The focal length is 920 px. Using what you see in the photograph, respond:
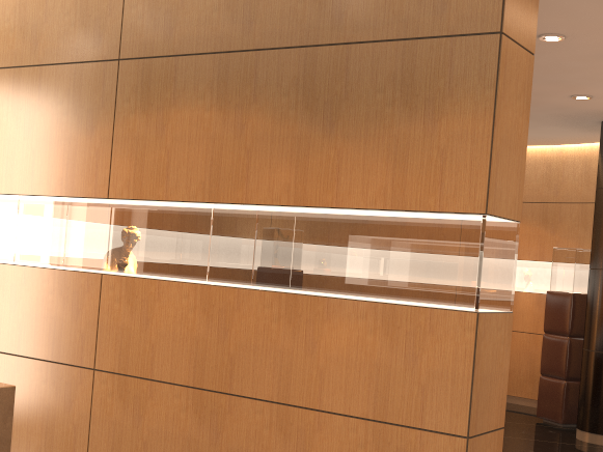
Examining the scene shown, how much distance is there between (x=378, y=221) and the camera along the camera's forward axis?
404 centimetres

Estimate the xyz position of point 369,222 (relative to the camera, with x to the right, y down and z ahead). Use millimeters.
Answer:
(302, -15, 4059)

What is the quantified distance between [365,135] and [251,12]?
0.91 m

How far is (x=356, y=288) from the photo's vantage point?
407 cm

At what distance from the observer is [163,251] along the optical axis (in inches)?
185

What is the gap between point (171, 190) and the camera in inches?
185

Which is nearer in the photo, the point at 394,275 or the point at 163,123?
the point at 394,275

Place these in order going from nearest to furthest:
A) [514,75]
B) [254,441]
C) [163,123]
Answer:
[514,75] < [254,441] < [163,123]

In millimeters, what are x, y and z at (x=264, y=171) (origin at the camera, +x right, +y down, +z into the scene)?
(-177, -258, 4391)

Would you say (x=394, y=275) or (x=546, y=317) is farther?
(x=546, y=317)

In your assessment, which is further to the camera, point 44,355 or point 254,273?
point 44,355

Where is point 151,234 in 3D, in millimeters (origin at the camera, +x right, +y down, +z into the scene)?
(-777, 47, 4761)

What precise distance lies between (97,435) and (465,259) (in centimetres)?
228

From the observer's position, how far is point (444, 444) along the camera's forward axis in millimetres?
3780

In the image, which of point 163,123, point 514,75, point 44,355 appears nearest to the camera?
point 514,75

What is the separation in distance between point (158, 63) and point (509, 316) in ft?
7.25

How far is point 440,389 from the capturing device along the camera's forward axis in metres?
3.81

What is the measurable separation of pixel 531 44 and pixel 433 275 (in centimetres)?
113

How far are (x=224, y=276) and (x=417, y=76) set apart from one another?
134 centimetres

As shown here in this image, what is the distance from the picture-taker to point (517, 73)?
3959mm

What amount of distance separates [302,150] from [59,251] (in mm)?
1664

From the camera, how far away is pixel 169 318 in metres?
4.64

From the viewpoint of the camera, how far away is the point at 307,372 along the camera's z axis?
4169 mm
